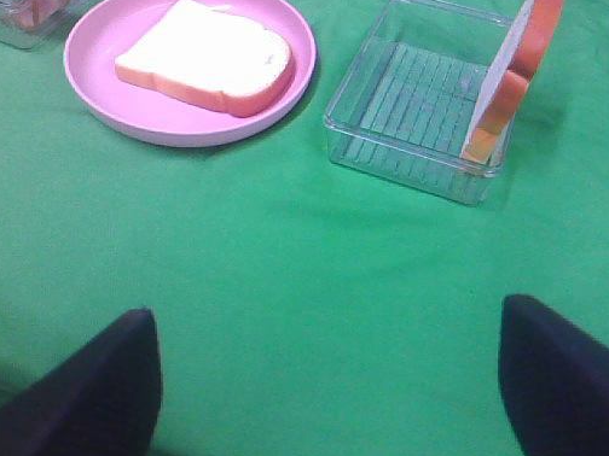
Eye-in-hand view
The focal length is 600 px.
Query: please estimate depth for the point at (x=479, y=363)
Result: Around 372 millimeters
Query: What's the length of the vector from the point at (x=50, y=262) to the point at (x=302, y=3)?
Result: Around 355 millimeters
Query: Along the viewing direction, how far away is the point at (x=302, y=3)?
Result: Around 597 millimeters
